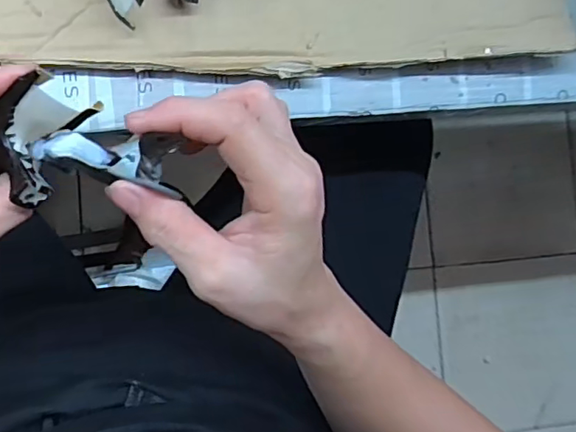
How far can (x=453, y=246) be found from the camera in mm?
1631

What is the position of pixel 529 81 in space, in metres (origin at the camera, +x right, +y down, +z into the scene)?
(0.177, -0.105, 0.463)

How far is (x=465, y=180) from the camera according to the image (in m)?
1.606

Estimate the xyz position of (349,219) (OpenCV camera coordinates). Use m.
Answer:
(0.053, 0.000, 0.566)

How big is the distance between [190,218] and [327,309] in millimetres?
88

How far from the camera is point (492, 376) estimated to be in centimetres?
155.5

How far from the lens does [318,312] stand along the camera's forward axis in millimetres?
282

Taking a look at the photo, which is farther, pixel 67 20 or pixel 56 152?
pixel 67 20

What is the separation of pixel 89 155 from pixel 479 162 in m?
1.454

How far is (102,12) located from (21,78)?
12.5 cm

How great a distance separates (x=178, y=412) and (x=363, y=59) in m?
0.257

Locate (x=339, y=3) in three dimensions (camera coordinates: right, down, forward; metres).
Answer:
(0.034, -0.151, 0.398)

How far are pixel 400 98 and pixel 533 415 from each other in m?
1.443

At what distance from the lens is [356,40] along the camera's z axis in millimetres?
398

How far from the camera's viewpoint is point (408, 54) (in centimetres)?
40.7

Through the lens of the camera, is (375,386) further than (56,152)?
Yes

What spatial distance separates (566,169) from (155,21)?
145.7cm

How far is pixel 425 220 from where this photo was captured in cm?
142.6

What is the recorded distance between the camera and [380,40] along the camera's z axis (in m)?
0.403

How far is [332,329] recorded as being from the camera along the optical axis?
292 mm
